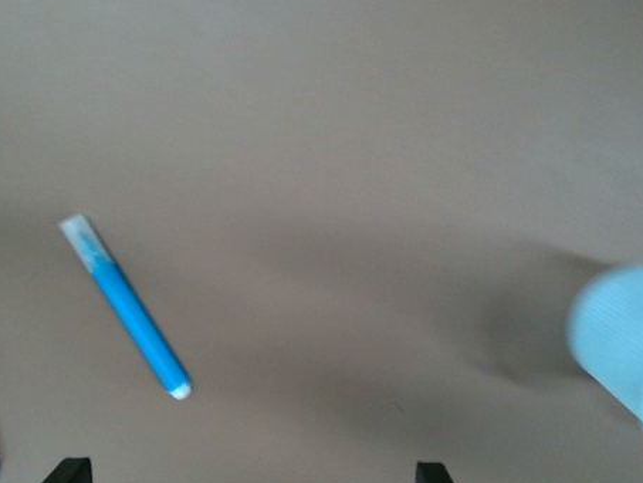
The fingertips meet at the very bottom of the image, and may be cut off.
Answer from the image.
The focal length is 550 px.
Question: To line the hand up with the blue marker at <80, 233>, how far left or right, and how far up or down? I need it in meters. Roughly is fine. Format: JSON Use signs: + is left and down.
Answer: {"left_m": 0.12, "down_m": -0.06}

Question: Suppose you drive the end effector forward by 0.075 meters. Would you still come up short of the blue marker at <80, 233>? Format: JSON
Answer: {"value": true}

